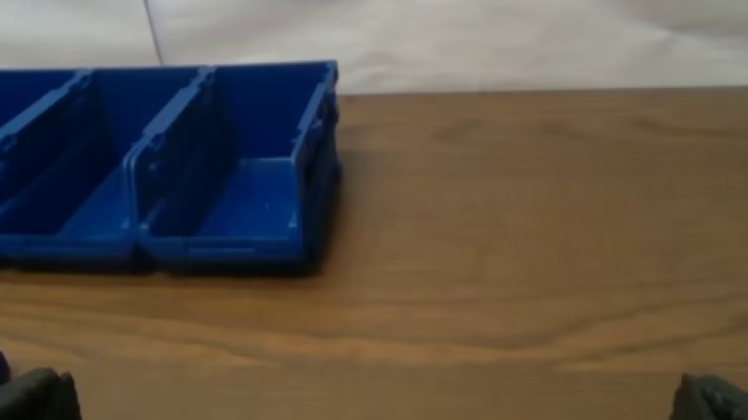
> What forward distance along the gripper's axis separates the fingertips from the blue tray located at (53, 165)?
approximately 30.9 cm
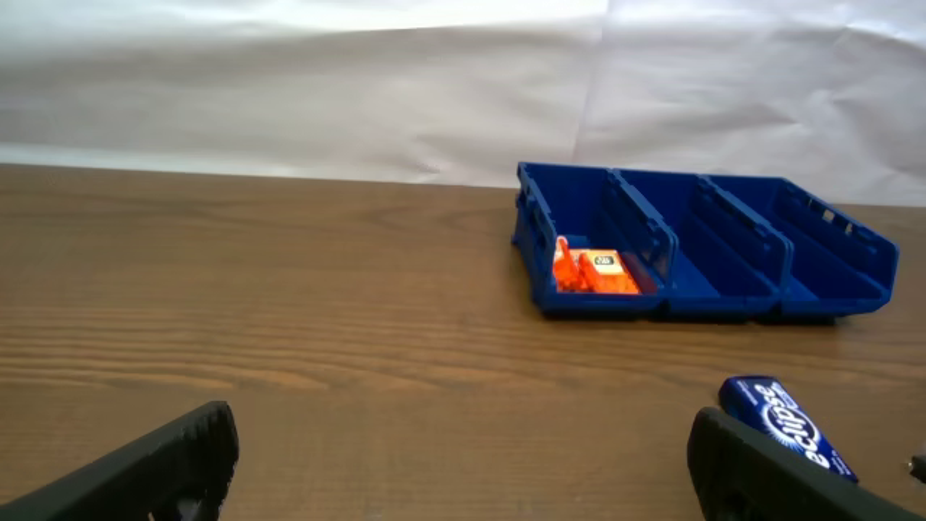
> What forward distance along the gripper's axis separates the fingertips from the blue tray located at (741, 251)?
approximately 32.7 cm
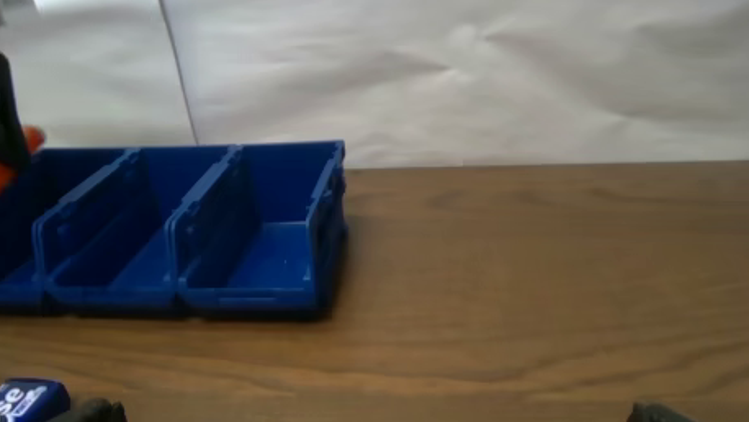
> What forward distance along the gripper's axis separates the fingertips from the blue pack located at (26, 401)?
approximately 14.4 cm
